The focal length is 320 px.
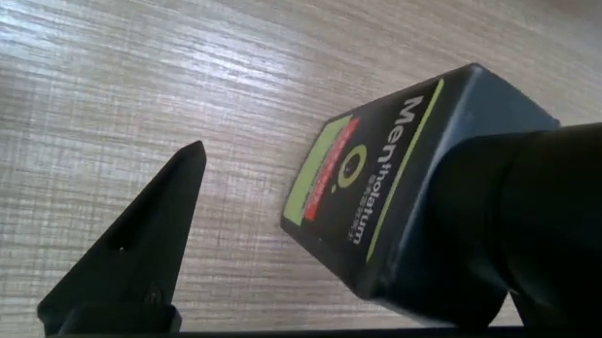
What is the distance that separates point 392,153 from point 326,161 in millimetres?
50

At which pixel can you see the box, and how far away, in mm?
[382,186], 95 mm

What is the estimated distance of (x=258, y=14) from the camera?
153 mm

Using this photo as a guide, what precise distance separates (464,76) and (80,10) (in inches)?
5.80

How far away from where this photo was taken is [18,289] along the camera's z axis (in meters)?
0.130

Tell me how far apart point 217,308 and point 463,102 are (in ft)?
0.465

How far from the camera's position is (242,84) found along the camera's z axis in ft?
0.502

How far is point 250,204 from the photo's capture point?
0.522 ft

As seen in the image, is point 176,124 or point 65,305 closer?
point 65,305

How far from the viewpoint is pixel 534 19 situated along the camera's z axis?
0.216 metres

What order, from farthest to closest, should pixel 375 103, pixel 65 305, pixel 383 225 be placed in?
pixel 375 103
pixel 383 225
pixel 65 305

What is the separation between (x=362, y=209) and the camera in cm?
9.9

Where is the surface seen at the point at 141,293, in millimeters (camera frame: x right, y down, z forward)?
(-37, 29, 74)

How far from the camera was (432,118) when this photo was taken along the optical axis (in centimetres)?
8.9

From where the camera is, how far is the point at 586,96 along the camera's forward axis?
0.237 meters

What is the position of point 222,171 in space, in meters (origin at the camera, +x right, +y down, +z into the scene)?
(-0.038, 0.001, 0.153)

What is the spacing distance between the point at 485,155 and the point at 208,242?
0.125 m
